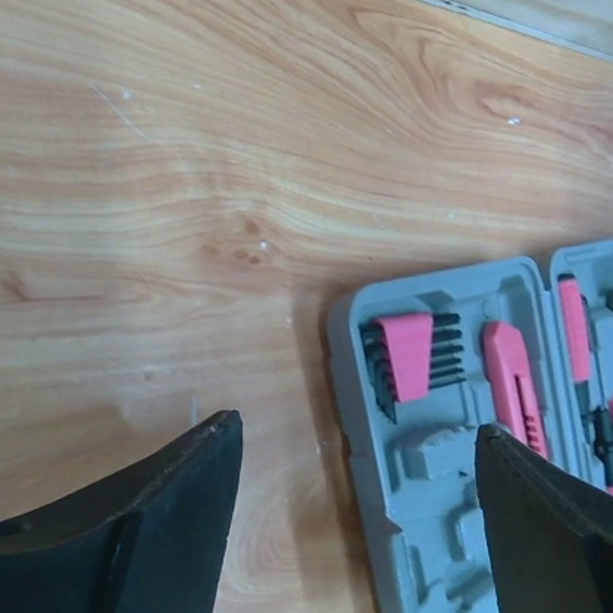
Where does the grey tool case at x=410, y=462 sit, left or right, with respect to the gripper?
Going by the photo, right.
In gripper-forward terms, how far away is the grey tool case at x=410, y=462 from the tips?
Estimated 3.3 centimetres.
